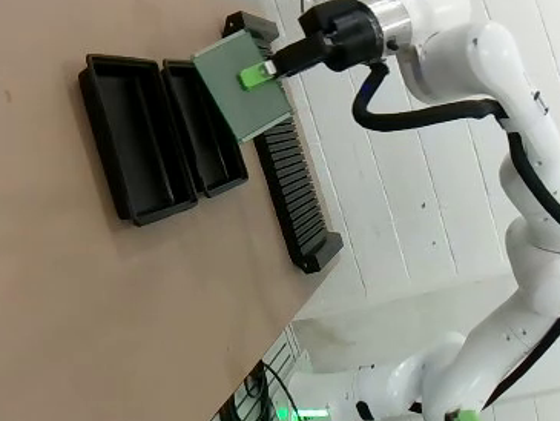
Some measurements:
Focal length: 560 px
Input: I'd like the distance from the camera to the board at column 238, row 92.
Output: 63.5 cm.
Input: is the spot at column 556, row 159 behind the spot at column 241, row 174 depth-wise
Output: No.
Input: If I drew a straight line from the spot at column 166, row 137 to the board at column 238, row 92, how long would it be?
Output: 10.8 cm.
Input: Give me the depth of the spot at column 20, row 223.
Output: 44.5 cm.
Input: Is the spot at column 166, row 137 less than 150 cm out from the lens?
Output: Yes.
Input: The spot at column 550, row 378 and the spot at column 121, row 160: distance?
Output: 212.0 cm.
